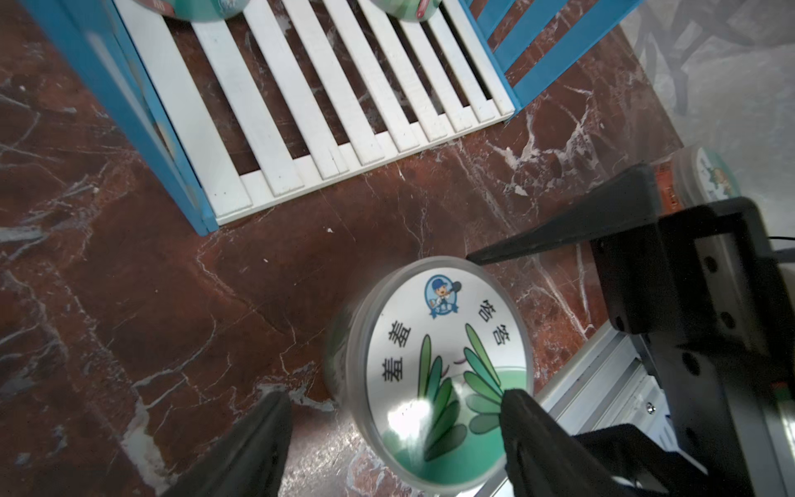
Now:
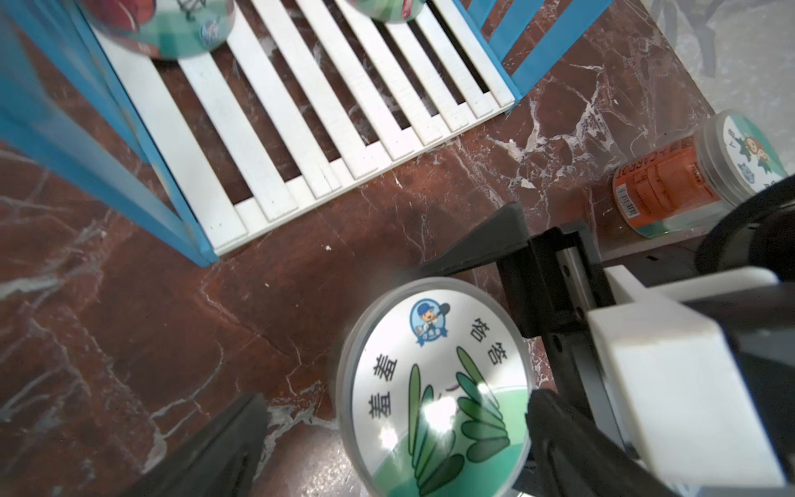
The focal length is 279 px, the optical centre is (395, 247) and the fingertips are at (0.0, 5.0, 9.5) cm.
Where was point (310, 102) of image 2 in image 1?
[323, 84]
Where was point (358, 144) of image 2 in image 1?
[367, 131]
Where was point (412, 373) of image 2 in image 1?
[424, 342]
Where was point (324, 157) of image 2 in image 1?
[333, 139]
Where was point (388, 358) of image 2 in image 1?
[403, 325]
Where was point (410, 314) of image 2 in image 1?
[425, 287]
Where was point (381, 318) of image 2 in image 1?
[398, 287]
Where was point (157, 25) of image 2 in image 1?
out of view
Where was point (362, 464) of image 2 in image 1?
[373, 426]
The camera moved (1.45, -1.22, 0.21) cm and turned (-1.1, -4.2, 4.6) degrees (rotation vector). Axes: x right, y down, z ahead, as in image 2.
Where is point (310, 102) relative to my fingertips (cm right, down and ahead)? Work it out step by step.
Same point in image 1: (323, 84)
Lens distortion: small
Without the rotation = (323, 84) rotated by (1.1, 4.2, -4.6) degrees = (331, 85)
Parallax in x = 331 - 310 = 21 px
Pixels from centre = 331 - 395 = -64 px
Depth = (focal length * move right - pixels from centre * move ahead) / parallax = (279 * 1.45 - (-64) * 0.21) / 21 = (404.55 - (-13.44)) / 21 = 417.99 / 21 = 19.9 cm
Right of the camera ≈ -6.1 cm
Down from the camera ≈ -9.7 cm
Offset = (right, down, depth) - fingertips = (-6.1, -9.7, 19.9) - (0.0, 5.0, 9.5) = (-6.1, -14.7, 10.4) cm
Between the fingers? no
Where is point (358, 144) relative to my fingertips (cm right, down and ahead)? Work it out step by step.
Same point in image 1: (367, 131)
Lens distortion: small
Without the rotation = (367, 131) rotated by (1.1, 4.2, -4.6) degrees = (378, 127)
Parallax in x = 378 - 358 = 20 px
Pixels from centre = 378 - 395 = -17 px
Depth = (focal length * move right - pixels from centre * move ahead) / parallax = (279 * 1.45 - (-17) * 0.21) / 20 = (404.55 - (-3.57)) / 20 = 408.12 / 20 = 20.4 cm
Right of the camera ≈ -2.7 cm
Down from the camera ≈ -7.0 cm
Offset = (right, down, depth) - fingertips = (-2.7, -7.0, 20.4) - (0.0, 5.0, 9.5) = (-2.7, -12.0, 10.9) cm
Between the fingers? no
